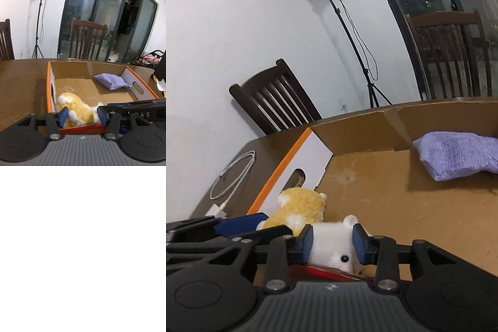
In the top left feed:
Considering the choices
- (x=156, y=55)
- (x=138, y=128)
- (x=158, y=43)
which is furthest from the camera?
(x=158, y=43)

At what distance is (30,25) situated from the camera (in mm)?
1204

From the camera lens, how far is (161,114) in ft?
0.293

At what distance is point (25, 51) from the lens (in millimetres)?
1340

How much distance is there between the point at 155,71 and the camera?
585mm

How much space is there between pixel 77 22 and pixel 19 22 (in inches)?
30.37

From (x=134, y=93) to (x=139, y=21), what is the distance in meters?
2.336

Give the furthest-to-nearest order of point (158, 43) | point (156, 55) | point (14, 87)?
point (158, 43)
point (156, 55)
point (14, 87)

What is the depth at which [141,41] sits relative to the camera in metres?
2.071

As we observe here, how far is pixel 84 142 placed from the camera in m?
0.053

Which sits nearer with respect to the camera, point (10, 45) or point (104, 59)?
point (10, 45)

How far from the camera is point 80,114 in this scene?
0.545 feet

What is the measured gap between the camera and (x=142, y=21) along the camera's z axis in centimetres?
167.0

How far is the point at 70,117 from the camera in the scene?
0.518 ft

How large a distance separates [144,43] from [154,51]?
861 millimetres

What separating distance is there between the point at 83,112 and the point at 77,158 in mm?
131

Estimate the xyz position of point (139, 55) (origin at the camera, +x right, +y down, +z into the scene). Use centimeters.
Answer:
(163.8, -82.0, 233.6)

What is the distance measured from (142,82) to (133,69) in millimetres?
315

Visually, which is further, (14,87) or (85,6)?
(85,6)

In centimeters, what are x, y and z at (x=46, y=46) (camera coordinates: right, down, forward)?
(-65.0, -66.9, 154.7)

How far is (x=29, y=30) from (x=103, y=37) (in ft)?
3.982

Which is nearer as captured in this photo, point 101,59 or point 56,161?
point 56,161

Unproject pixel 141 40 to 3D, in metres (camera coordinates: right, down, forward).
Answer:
(1.573, -1.167, 2.034)
